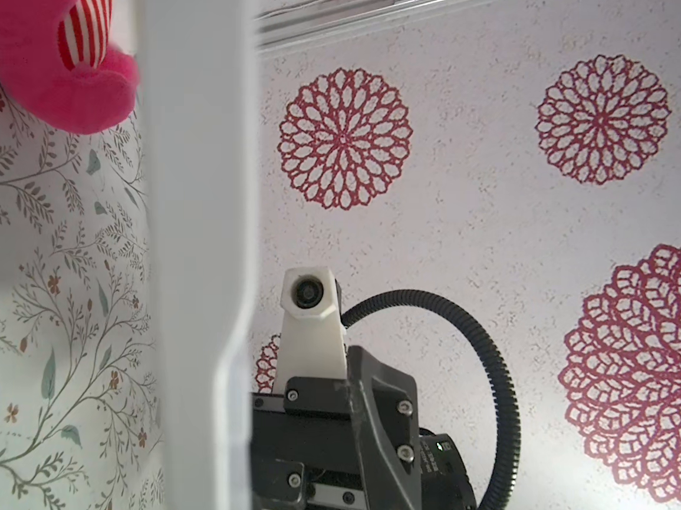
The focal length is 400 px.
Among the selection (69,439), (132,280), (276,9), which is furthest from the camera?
(276,9)

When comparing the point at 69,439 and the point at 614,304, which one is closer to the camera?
the point at 69,439

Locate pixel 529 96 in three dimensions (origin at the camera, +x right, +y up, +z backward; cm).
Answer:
(25.9, 21.3, -69.4)

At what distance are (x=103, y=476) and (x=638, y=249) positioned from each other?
760mm

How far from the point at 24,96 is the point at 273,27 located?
1.663ft

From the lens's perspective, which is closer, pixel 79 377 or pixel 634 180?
pixel 79 377

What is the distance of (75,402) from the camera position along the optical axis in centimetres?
23.2

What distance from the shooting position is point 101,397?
0.873 ft

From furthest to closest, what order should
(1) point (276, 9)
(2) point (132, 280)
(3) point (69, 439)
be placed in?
(1) point (276, 9), (2) point (132, 280), (3) point (69, 439)

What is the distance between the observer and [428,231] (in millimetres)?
684

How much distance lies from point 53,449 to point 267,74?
0.597 meters

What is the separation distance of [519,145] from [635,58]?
0.581 feet

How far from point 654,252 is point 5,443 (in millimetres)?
821

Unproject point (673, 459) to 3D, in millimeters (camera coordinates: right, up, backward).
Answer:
(470, -287, -718)

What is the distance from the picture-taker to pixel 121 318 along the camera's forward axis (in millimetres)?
315

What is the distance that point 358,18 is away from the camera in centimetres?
64.7

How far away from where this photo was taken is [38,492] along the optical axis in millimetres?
183

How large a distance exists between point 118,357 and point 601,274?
68.9 centimetres

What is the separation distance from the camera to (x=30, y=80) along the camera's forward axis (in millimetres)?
193

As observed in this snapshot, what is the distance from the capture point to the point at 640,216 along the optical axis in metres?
0.711

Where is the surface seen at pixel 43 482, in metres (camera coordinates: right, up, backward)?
(-0.172, -0.126, -0.188)

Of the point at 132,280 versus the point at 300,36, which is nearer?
the point at 132,280

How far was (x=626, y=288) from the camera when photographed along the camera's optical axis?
710 millimetres
